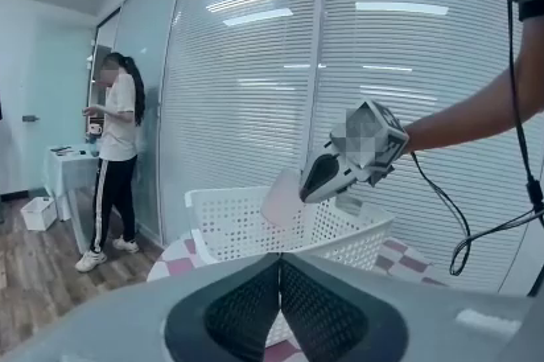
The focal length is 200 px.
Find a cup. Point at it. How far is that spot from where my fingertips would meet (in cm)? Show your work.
Where the fingertips would meet: pixel (295, 248), depth ≈ 11.0 cm
Cup: pixel (280, 200), depth ≈ 36.5 cm
Forward = object depth - fingertip depth = 36.5 - 11.0 = 25.5 cm
Right of the fingertips ≈ -1.1 cm
Down from the fingertips ≈ 2.7 cm
Distance = sqrt(forward^2 + right^2 + down^2) = sqrt(25.5^2 + (-1.1)^2 + 2.7^2) = 25.7 cm
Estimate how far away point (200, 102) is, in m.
1.177
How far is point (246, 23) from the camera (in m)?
1.005
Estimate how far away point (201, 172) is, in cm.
122.0
